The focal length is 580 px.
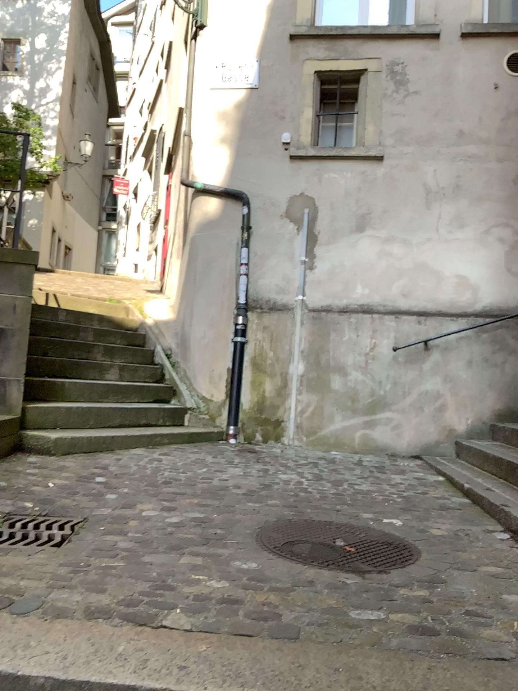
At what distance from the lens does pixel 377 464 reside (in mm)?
4418

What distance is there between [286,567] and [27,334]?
2.98 m

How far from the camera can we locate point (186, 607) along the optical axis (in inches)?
69.4

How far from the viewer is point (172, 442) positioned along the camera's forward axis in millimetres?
4836

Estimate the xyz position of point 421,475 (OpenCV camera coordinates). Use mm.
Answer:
(1135, 929, 4062)

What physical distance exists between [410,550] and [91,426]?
276 centimetres

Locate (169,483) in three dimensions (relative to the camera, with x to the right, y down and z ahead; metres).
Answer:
(-0.54, 0.84, 3.46)

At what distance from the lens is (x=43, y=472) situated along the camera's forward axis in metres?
3.50

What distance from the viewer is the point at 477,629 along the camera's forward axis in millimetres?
1746

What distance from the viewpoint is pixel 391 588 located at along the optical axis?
2016 mm

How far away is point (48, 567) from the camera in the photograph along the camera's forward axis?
6.66 feet

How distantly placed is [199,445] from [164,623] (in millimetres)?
3227

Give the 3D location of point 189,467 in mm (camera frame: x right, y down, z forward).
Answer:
(-495, 856, 3992)

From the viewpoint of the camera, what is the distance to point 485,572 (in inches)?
88.0

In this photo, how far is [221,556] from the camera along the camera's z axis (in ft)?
7.32

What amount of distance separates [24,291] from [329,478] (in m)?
2.55

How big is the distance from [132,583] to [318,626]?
640 millimetres
